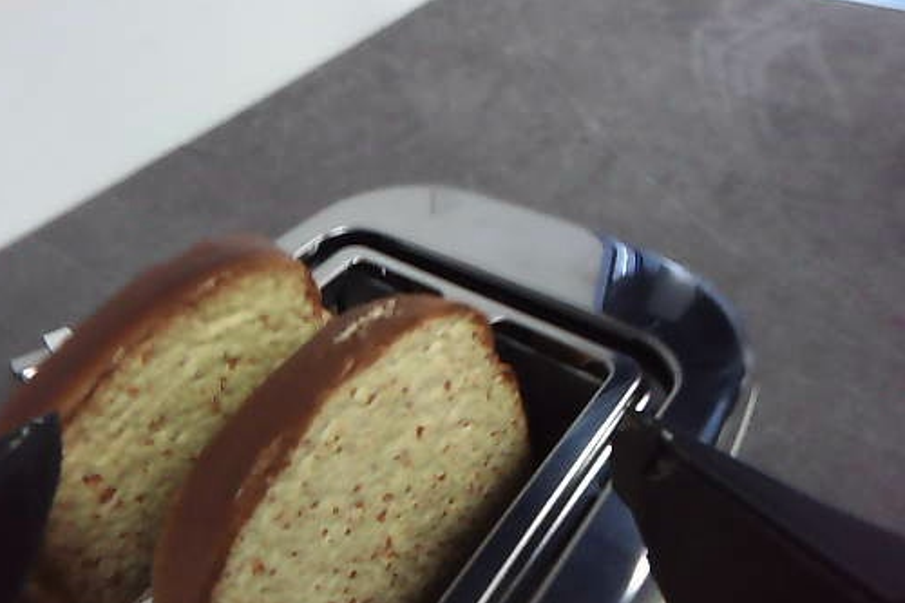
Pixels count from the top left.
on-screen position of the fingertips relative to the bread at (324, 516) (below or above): Above.
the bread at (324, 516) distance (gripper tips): 4.4 centimetres.
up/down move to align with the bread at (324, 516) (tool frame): Down: 3.5 centimetres.
